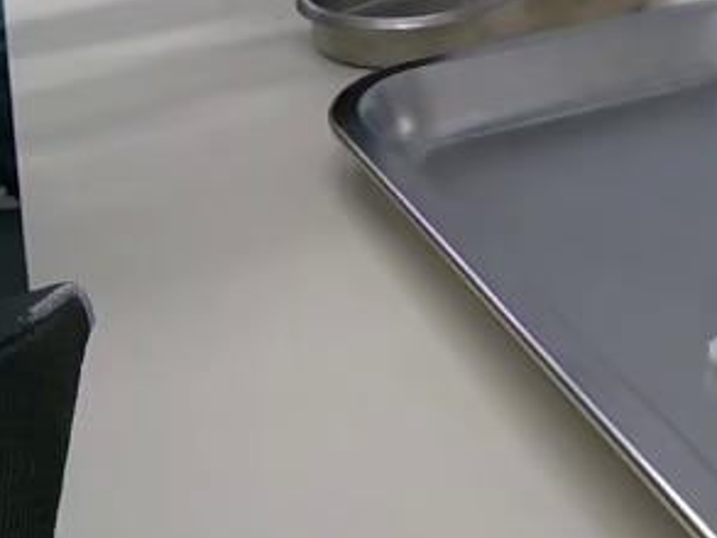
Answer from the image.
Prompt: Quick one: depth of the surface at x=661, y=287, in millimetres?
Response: 259 mm

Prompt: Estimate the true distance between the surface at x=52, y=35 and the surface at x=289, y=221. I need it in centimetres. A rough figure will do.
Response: 27 cm

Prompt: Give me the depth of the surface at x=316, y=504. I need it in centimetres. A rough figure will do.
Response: 20 cm

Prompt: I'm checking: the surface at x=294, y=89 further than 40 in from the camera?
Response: no

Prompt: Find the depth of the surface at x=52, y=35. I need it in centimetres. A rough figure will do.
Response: 52 cm

